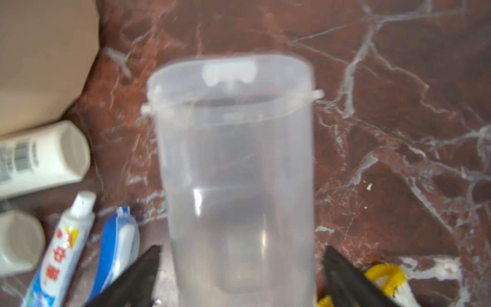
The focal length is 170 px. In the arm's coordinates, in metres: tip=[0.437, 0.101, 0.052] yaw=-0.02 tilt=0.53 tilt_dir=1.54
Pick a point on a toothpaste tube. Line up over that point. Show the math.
Toothpaste tube: pixel (48, 288)
Going straight down, the gripper lands at: (240, 226)
Gap right in the image ≈ -0.139 m
Gap up in the image ≈ -0.040 m
Image right, in the arm's axes = (cos(yaw), sin(yaw)) = (cos(-0.02), sin(-0.02)) = (1.000, -0.020)
Image up, in the arm's axes = (-sin(yaw), cos(yaw)) = (0.020, 1.000)
Move = gap right × image right + gap up × image up = -0.139 × (1.000, -0.020) + (-0.040) × (0.020, 1.000) = (-0.140, -0.037) m
Target = tip + move = (0.437, 0.101) + (-0.140, -0.037) = (0.297, 0.064) m
Distance to move = √((-0.140)² + (-0.037)²) = 0.145 m
Lined up to begin with (within 0.02 m)? 0.145 ≥ 0.02, so no
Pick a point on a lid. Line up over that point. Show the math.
Lid: pixel (84, 201)
Going straight down, the gripper lands at: (240, 226)
Gap right in the image ≈ -0.113 m
Gap up in the image ≈ 0.020 m
Image right, in the arm's axes = (cos(yaw), sin(yaw)) = (cos(-0.02), sin(-0.02)) = (1.000, -0.020)
Image up, in the arm's axes = (-sin(yaw), cos(yaw)) = (0.020, 1.000)
Move = gap right × image right + gap up × image up = -0.113 × (1.000, -0.020) + 0.020 × (0.020, 1.000) = (-0.113, 0.022) m
Target = tip + move = (0.437, 0.101) + (-0.113, 0.022) = (0.324, 0.123) m
Distance to move = √((-0.113)² + 0.022²) = 0.115 m
Lined up to begin with (within 0.02 m)? 0.115 ≥ 0.02, so no
